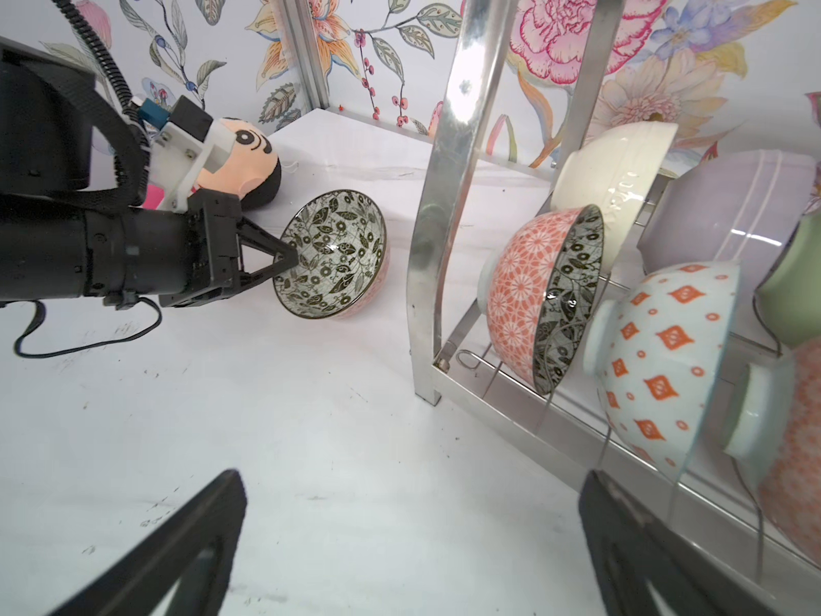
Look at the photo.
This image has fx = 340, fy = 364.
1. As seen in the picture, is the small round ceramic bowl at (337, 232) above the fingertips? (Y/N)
Y.
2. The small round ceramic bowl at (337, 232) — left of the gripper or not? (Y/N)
Y
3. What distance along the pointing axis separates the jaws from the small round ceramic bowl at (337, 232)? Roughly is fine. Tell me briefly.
Approximately 284 millimeters.
